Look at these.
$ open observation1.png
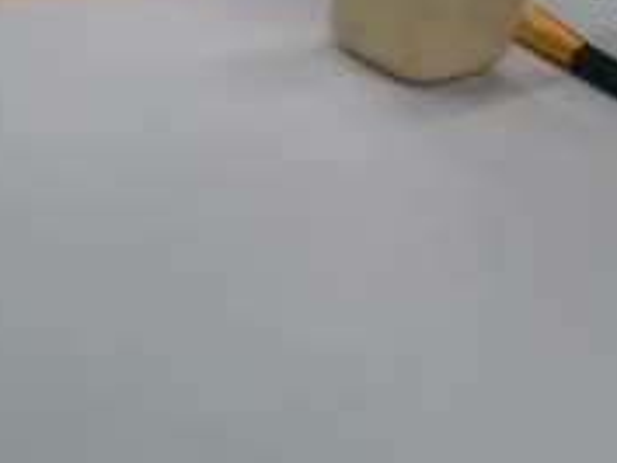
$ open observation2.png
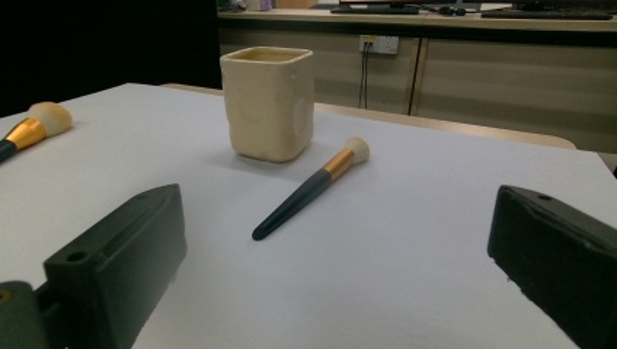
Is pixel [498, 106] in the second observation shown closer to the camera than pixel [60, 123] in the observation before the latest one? no
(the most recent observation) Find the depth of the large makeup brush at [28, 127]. 0.387 m
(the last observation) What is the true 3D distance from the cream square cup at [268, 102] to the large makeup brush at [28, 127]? 0.316 m
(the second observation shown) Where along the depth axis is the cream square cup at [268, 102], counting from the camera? 0.310 m
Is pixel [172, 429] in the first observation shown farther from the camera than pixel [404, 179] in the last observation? no
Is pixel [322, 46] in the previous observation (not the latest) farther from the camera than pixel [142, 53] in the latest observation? no
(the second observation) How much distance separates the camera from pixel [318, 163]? 0.349 m
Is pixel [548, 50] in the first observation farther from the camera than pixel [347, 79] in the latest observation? no
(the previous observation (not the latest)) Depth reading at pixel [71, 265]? 0.239 m
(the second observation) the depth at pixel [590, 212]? 0.266 m
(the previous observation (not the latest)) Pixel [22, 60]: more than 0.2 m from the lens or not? yes
